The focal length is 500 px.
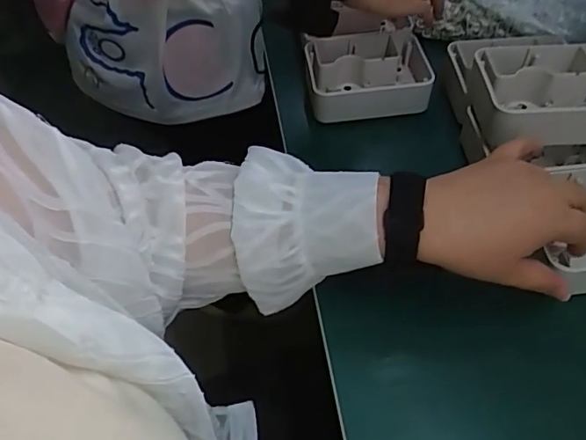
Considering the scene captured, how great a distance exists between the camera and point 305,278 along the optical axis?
36.7 cm

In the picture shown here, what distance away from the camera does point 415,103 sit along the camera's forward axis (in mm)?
537

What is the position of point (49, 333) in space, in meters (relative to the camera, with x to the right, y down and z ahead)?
(-0.104, 0.049, 0.214)

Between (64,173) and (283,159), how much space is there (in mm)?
156

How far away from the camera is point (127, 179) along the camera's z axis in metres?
0.326

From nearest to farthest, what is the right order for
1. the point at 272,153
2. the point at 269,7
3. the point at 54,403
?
the point at 54,403, the point at 272,153, the point at 269,7

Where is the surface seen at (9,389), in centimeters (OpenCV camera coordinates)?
(-10.7, 6.4, 18.9)

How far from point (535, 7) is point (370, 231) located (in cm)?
39.3

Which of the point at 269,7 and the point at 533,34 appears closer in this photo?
the point at 269,7

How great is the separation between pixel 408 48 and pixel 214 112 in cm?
24.6

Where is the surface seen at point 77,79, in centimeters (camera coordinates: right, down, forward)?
(-26.6, -17.3, 61.9)

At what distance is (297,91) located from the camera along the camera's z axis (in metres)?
0.636

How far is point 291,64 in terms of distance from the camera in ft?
1.928

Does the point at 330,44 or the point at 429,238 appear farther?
the point at 330,44

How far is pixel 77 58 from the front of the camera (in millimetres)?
588

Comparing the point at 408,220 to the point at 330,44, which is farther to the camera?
the point at 330,44

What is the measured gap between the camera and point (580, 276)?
380mm

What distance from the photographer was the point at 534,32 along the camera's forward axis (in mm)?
559

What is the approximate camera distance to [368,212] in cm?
33.8

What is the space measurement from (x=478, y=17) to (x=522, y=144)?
0.922 feet

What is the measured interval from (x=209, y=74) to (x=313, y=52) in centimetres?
12.6

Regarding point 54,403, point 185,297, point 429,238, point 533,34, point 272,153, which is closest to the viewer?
point 54,403

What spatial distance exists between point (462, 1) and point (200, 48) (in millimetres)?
315
